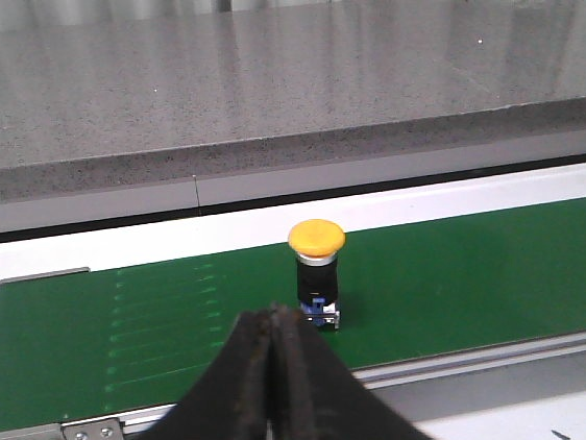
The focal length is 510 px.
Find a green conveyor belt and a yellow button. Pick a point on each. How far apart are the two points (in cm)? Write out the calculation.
Green conveyor belt: pixel (87, 344), depth ≈ 37.2 cm
Yellow button: pixel (314, 237), depth ≈ 32.9 cm
Offset across the image ≈ 17.9 cm
Depth offset = 37.2 − 32.9 = 4.3 cm
Straight-line distance = √(offset across the image² + depth offset²) = √(17.9² + 4.3²) = 18.4 cm
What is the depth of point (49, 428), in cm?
31.6
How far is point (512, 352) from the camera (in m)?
0.356
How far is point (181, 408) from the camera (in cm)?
7.6
